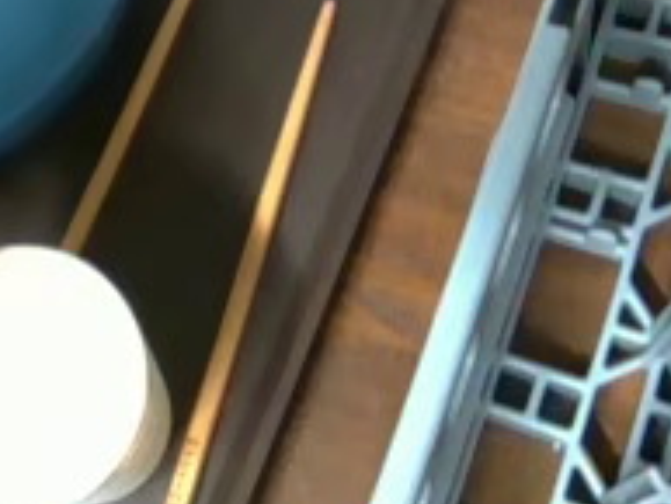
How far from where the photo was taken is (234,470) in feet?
1.238

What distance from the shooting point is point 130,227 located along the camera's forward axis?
406 millimetres

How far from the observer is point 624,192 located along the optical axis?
0.385 metres

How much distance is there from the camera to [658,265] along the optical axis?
384 mm

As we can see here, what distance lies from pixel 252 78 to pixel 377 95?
4.6 centimetres

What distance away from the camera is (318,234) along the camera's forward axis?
1.312 feet

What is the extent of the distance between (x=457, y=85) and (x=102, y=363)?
175 millimetres

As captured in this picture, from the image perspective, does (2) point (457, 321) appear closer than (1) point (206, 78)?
Yes

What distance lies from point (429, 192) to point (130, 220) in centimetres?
10.5

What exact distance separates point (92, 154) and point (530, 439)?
180 mm

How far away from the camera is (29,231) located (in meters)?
0.411

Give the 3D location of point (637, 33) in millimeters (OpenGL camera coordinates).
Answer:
(97, 73, -397)

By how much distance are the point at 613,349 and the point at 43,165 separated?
206mm

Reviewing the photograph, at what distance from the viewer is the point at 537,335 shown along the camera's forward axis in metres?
0.380

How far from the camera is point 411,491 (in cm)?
28.1

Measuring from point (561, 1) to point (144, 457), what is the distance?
17.6cm

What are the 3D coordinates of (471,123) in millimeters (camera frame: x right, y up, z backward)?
(45, 45, -409)

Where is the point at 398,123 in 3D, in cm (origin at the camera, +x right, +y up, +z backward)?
(2.0, 4.6, -41.2)

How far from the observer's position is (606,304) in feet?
1.252
